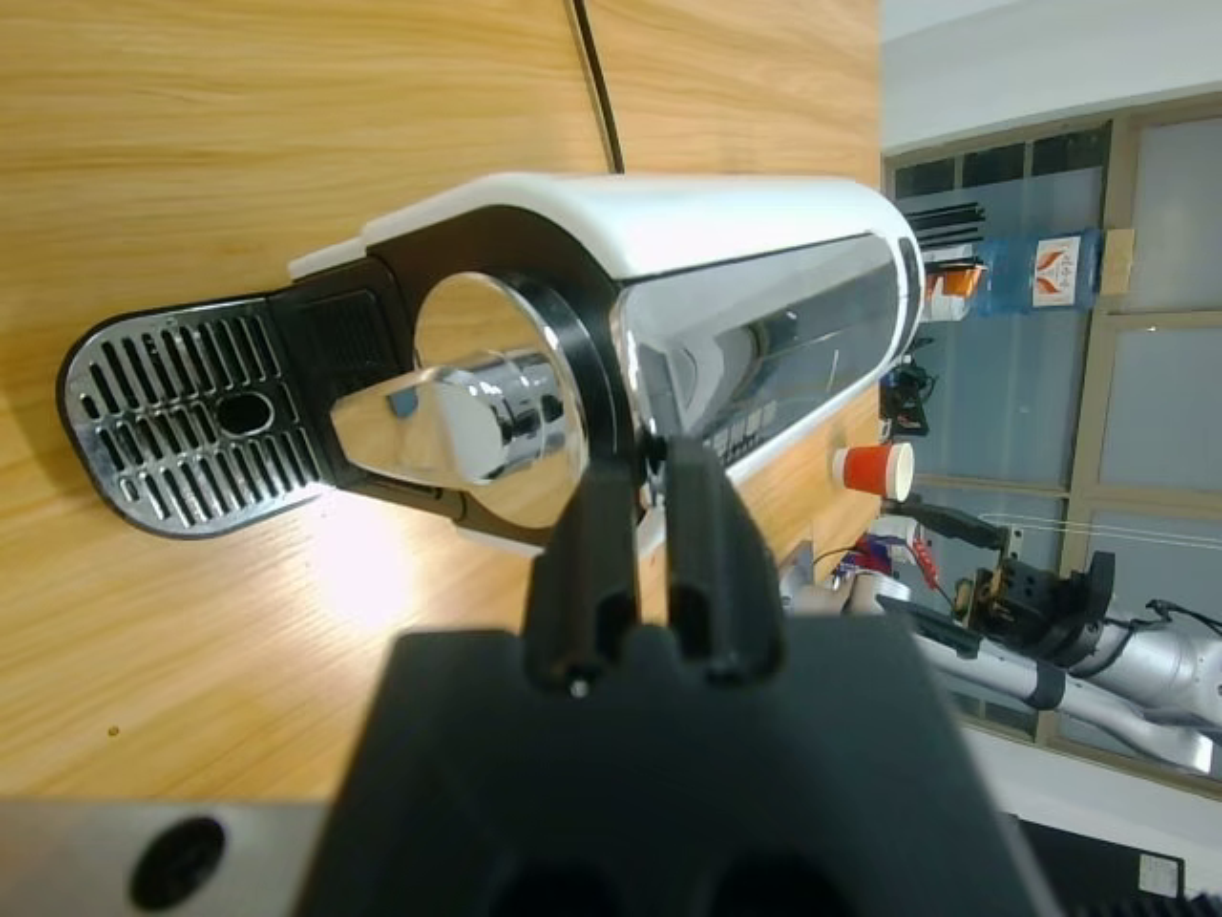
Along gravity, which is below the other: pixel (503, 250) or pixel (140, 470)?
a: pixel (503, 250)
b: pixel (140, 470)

b

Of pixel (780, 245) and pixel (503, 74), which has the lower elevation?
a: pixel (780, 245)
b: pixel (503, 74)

b

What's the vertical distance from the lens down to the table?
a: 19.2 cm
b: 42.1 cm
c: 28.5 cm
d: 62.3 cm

c

